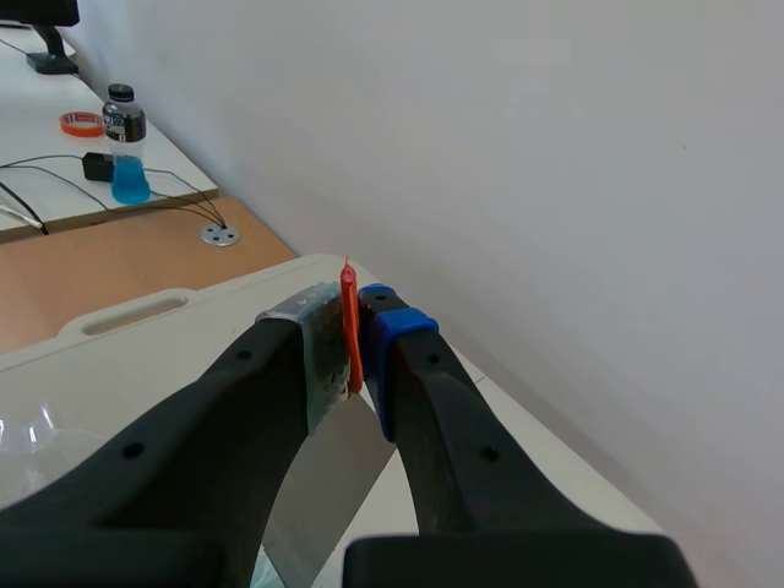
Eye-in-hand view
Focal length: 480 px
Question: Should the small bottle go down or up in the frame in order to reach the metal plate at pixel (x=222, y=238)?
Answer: Down

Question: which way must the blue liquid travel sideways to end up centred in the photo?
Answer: Right

